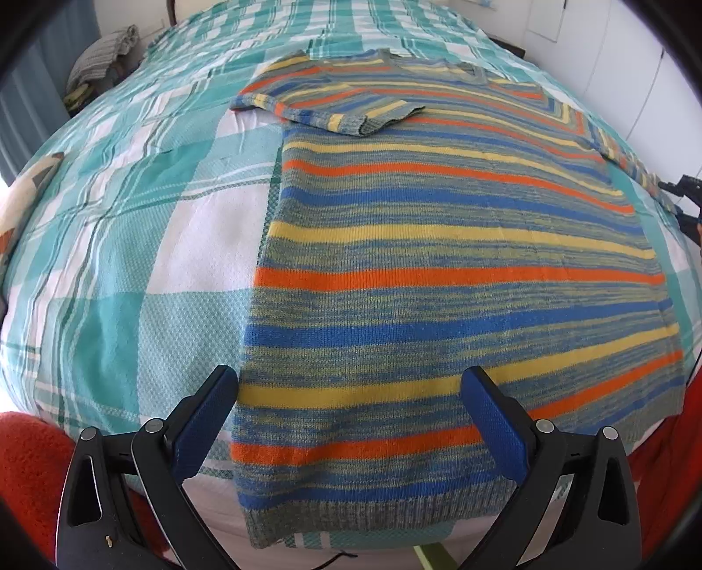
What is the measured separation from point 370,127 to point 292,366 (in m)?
0.182

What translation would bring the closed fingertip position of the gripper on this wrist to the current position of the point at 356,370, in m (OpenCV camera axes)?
(0.004, -0.001, -0.019)

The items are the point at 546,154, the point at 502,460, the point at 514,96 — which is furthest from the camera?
the point at 514,96

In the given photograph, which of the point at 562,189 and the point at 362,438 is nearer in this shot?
the point at 362,438

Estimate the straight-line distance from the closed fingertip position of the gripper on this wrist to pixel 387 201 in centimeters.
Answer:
9.2

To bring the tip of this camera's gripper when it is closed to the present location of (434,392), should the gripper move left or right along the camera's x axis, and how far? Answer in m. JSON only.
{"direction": "right", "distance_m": 0.038}

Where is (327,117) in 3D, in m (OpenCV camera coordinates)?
(-0.017, -0.141, 0.187)

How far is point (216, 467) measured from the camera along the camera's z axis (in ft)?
0.333

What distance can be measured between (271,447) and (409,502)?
6.7 centimetres

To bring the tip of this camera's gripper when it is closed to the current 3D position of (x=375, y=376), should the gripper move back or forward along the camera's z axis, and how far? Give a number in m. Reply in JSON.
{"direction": "back", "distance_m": 0.020}

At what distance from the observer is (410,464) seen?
9.8cm

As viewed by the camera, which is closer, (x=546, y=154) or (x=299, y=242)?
(x=299, y=242)

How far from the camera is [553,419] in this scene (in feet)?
0.318

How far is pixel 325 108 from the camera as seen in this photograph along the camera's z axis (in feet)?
0.666

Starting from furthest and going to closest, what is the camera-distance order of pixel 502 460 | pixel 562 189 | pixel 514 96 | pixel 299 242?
1. pixel 514 96
2. pixel 562 189
3. pixel 299 242
4. pixel 502 460

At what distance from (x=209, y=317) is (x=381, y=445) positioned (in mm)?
102

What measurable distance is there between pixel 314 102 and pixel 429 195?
15.4 centimetres

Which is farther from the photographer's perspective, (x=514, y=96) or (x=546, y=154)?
(x=514, y=96)

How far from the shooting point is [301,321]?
0.119 meters

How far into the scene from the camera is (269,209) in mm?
155

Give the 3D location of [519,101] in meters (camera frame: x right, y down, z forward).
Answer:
(0.242, -0.267, 0.252)

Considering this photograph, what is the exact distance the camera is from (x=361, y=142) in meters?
0.181

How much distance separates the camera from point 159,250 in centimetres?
14.5

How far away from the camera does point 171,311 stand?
0.127 meters

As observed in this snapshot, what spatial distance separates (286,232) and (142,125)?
319mm

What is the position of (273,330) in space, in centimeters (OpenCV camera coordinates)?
(-3.3, 1.7, 11.6)

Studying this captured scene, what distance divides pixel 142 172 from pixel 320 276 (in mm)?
228
